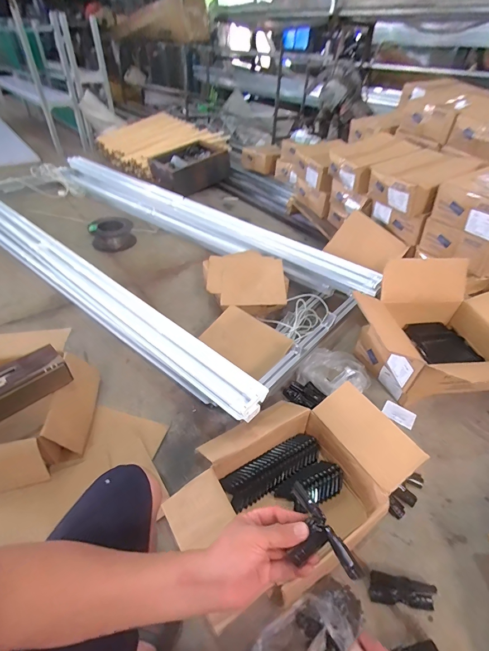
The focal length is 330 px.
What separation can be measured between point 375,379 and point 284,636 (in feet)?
2.50

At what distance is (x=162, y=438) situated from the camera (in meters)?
0.99

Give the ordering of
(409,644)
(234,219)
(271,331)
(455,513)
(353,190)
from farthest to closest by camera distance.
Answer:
(234,219)
(353,190)
(271,331)
(455,513)
(409,644)

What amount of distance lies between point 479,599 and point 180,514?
0.68m

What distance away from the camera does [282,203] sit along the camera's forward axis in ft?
8.13

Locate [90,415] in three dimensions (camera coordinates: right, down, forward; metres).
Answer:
(-0.477, 0.279, 1.009)

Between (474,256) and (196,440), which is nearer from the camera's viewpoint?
(196,440)

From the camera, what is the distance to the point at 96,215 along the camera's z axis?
8.031 ft

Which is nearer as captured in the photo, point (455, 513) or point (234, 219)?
point (455, 513)

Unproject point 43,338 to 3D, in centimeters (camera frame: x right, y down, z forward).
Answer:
(-75.5, 4.9, 122.5)

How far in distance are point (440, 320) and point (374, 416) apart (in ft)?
1.80

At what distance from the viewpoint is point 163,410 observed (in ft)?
3.49

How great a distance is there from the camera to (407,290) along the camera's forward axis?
3.541 ft

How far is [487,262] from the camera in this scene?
1.22 meters

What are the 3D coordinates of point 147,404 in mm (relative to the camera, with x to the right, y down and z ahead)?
(-331, 272, 1115)

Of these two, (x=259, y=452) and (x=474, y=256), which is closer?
(x=259, y=452)

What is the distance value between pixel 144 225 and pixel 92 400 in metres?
1.43

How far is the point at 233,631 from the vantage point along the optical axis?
26.03 inches

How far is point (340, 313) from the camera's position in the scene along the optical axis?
3.935 ft

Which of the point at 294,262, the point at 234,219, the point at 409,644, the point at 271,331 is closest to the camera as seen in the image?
the point at 409,644

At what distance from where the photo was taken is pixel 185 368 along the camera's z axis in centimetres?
105.4

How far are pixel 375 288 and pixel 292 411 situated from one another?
656mm

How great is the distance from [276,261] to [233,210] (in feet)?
3.92
